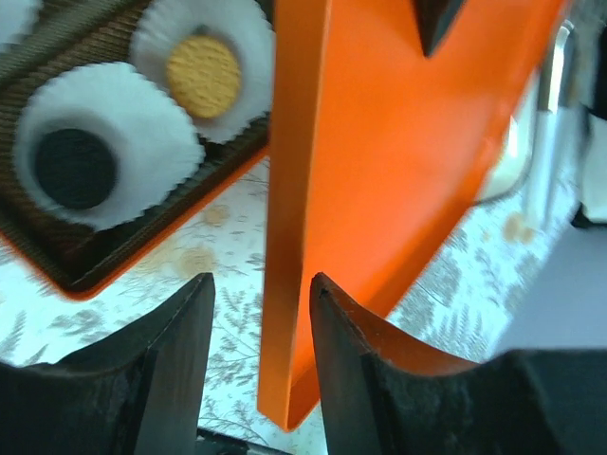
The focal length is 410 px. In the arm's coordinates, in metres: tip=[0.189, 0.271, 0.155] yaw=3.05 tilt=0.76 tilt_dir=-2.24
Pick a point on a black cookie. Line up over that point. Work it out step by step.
Black cookie: pixel (76, 161)
Spot straight below the gripper: (260, 282)
Offset right in the picture ≈ -0.050 m
Offset up in the picture ≈ 0.036 m
Picture right, in the arm's axes = (cos(yaw), sin(yaw)) = (cos(3.05), sin(3.05)) = (-0.996, 0.091)
Picture up, in the arm's axes = (-sin(yaw), cos(yaw)) = (-0.091, -0.996)
Move = offset right × picture right + offset up × picture up = -0.050 × (-0.996, 0.091) + 0.036 × (-0.091, -0.996) = (0.047, -0.040) m
New position = tip + move = (0.189, 0.271) + (0.047, -0.040) = (0.236, 0.231) m
Length of the move = √(0.047² + (-0.040)²) = 0.062 m
Lined up already (within 0.02 m)? 0.062 ≥ 0.02, so no
